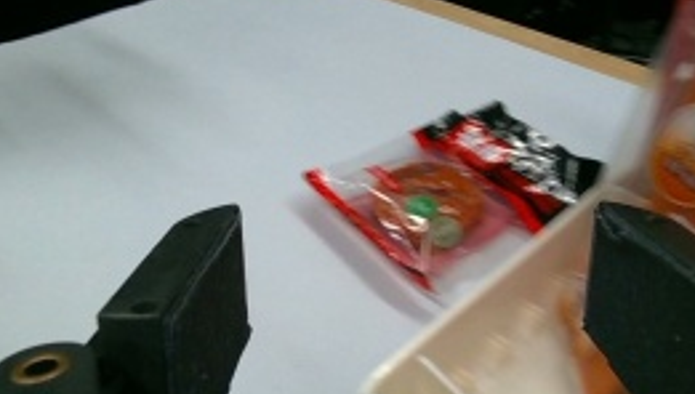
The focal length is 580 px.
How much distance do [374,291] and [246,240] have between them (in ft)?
0.27

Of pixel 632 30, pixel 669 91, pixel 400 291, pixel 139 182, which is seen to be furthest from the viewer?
pixel 632 30

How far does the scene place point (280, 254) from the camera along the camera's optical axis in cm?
32.4

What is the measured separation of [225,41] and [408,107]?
8.18 inches

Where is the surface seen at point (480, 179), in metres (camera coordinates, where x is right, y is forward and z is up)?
(0.080, 0.346, 0.010)

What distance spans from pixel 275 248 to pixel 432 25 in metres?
0.32

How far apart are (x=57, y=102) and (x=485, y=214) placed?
1.159ft

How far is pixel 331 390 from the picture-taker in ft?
0.84

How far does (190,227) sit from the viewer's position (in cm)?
9.1

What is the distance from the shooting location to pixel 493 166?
36.1 centimetres

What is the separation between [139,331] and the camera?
6.8 cm

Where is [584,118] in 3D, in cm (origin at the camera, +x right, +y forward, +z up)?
(17.3, 41.6, 5.7)

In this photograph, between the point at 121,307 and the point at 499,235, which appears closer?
the point at 121,307

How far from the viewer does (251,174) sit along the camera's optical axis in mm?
382

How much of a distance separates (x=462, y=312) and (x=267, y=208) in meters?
0.17

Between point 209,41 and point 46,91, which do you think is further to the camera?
point 209,41

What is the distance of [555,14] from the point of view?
1930 mm

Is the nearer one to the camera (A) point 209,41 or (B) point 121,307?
(B) point 121,307

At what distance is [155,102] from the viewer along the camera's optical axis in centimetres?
46.3

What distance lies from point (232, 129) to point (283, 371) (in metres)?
0.21

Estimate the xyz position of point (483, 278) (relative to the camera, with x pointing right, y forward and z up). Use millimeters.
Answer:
(72, 304, -43)

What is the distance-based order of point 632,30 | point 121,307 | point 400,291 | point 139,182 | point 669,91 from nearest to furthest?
point 121,307 < point 669,91 < point 400,291 < point 139,182 < point 632,30

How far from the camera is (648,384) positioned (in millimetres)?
80
